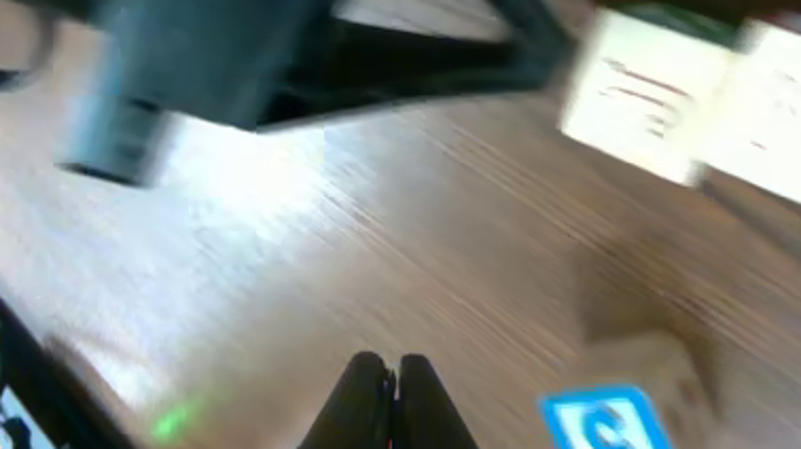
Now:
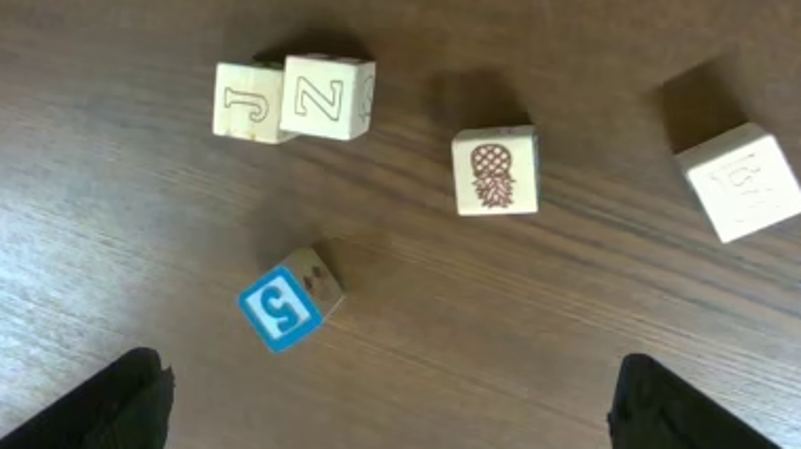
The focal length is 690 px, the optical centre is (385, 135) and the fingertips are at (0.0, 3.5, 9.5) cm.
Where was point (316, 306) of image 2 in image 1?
out of view
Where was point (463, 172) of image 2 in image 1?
out of view
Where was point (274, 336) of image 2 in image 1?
out of view
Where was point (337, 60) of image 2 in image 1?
out of view
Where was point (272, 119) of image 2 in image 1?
[689, 138]
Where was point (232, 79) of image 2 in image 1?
[629, 47]
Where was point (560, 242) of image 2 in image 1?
out of view
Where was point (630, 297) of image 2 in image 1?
out of view
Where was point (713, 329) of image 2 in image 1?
out of view
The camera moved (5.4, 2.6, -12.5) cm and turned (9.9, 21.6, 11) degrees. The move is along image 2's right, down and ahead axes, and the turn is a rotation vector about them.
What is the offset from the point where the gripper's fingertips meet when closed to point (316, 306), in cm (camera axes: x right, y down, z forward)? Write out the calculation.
In image 1: out of view, so can't triangulate
Depth ≈ 28.7 cm
Right of the camera = (x − centre x) × depth / focal length = (316 − 385) × 28.7 / 690 = -2.9 cm
Down from the camera = (y − centre y) × depth / focal length = (306 − 135) × 28.7 / 690 = 7.1 cm
From the fingertips = (right, down, depth) − fingertips = (-2.9, 7.1, 28.7) − (0.0, 3.5, 9.5) = (-2.9, 3.6, 19.2) cm
Would the fingertips close on that exact spot? no
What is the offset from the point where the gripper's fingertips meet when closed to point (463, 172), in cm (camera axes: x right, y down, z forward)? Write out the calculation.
In image 1: out of view, so can't triangulate
Depth ≈ 26.1 cm
Right of the camera = (x − centre x) × depth / focal length = (463 − 385) × 26.1 / 690 = 3.0 cm
Down from the camera = (y − centre y) × depth / focal length = (172 − 135) × 26.1 / 690 = 1.4 cm
From the fingertips = (right, down, depth) − fingertips = (3.0, 1.4, 26.1) − (0.0, 3.5, 9.5) = (3.0, -2.1, 16.6) cm
Would the fingertips close on that exact spot? no
